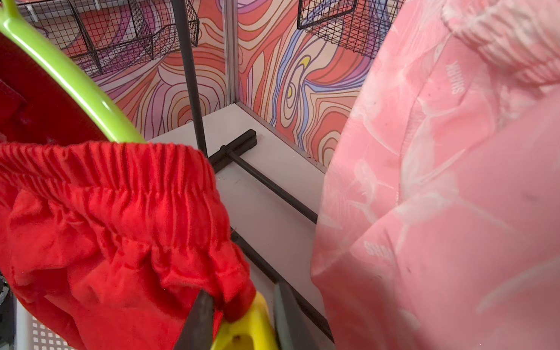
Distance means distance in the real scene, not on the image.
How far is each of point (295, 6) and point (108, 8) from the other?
1.507 feet

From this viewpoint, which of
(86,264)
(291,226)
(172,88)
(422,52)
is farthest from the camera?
(172,88)

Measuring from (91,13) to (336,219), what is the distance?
68.3 cm

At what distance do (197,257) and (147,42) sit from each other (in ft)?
2.46

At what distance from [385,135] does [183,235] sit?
243 millimetres

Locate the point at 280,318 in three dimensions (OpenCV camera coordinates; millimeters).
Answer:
(-1, 41, 82)

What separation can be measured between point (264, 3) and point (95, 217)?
750 mm

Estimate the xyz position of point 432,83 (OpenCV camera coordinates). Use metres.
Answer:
(0.123, -0.072, 0.226)

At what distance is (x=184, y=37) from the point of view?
0.44 meters

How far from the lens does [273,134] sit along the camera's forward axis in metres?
0.83

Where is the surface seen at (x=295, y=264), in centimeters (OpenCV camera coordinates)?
(2.6, 17.2, 55.3)

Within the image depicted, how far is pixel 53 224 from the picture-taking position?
0.11 m

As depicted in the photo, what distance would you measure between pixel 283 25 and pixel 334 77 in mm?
202

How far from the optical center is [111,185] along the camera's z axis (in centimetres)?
8.8

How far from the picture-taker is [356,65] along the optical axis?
0.59m

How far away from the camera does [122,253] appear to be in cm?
9.8

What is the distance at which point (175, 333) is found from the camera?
10.3 cm

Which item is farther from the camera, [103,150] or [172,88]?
[172,88]

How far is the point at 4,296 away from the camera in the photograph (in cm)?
41.6

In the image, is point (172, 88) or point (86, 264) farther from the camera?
point (172, 88)

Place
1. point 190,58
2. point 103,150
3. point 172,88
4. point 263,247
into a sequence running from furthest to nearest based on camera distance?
point 172,88, point 263,247, point 190,58, point 103,150

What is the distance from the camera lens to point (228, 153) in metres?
0.71

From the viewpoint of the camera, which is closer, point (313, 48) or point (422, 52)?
point (422, 52)
